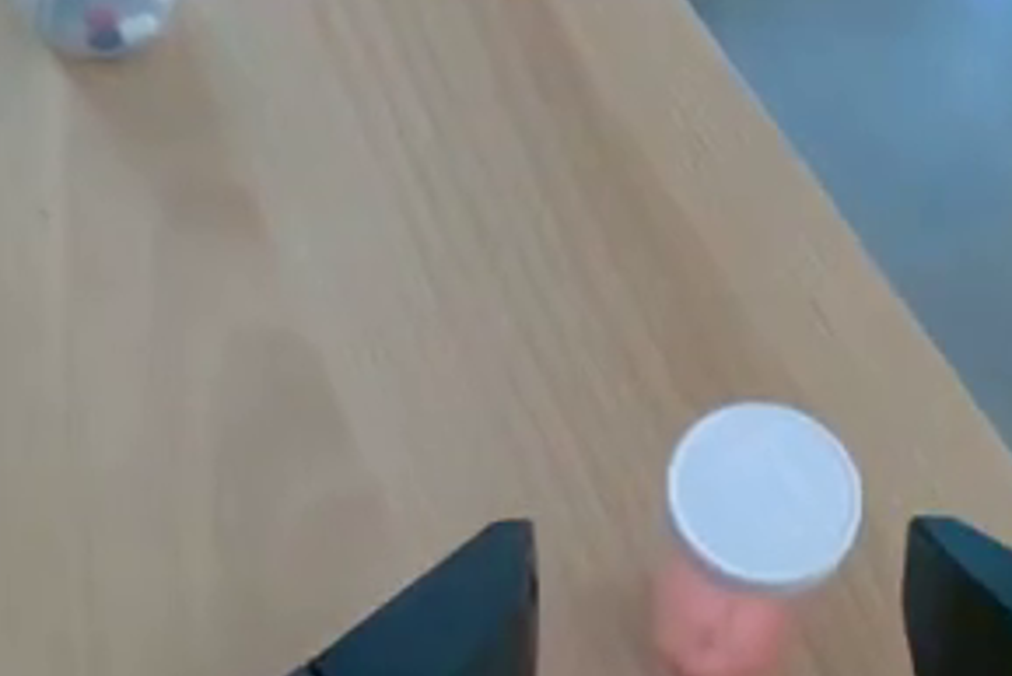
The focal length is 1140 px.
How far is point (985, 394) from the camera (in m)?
1.400
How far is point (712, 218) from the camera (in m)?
0.254
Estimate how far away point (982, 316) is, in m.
1.457
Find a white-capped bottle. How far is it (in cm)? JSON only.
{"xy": [85, 5], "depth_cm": 25.8}
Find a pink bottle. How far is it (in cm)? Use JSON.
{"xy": [761, 485], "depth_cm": 15.3}
